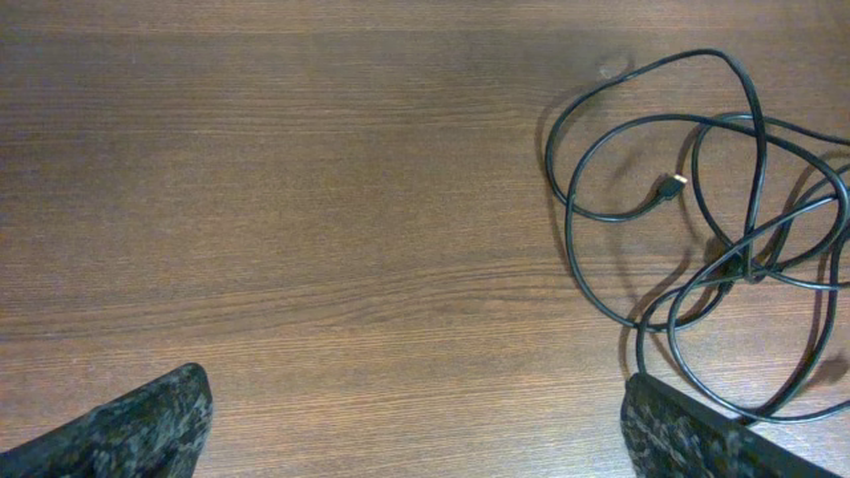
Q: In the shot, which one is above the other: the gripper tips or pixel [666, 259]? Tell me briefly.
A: In the shot, pixel [666, 259] is above the gripper tips.
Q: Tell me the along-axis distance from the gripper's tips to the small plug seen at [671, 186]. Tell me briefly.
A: It's 31.4 centimetres.
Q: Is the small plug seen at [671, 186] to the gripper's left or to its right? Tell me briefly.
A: Right, I think.
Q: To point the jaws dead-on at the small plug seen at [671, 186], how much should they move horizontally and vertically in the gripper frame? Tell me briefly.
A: The gripper should go 23.1 centimetres right and 6.0 centimetres down.
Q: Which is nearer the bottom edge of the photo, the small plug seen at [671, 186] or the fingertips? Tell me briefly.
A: The fingertips are nearer the bottom of the photo than the small plug seen at [671, 186].
